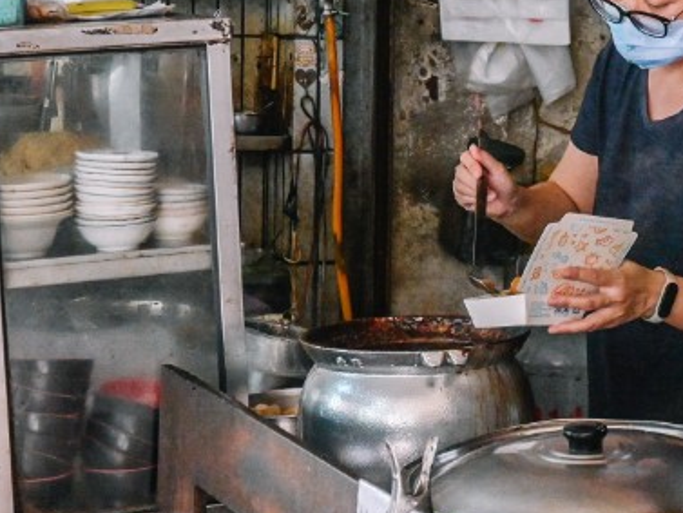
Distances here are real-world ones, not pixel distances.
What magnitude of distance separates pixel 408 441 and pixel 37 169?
0.75m

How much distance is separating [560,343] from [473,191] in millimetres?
1669

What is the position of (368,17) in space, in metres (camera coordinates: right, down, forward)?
(0.08, -0.70, 4.67)

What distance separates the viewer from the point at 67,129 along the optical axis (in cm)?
253

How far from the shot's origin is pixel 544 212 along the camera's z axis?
118 inches

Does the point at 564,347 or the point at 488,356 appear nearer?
the point at 488,356

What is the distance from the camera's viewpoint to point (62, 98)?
98.7 inches

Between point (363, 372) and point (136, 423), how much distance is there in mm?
599

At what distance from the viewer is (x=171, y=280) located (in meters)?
2.64

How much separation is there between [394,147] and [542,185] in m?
1.80

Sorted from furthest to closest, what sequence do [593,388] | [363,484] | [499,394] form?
[593,388], [499,394], [363,484]

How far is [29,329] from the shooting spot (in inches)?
99.0

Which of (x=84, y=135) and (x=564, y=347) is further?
(x=564, y=347)

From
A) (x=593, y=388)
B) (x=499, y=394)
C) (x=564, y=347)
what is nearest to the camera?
(x=499, y=394)

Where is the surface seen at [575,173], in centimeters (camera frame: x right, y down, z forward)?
(45, -16, 310)

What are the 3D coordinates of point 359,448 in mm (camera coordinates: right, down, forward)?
(25, 256, 2167)

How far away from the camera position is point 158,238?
102 inches

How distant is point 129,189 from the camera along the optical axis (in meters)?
2.56

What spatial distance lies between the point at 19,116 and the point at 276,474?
716mm

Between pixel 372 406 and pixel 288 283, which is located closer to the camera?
pixel 372 406

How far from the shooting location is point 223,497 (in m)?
2.33

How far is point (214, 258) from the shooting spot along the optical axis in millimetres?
2610

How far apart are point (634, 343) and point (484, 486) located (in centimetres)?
98
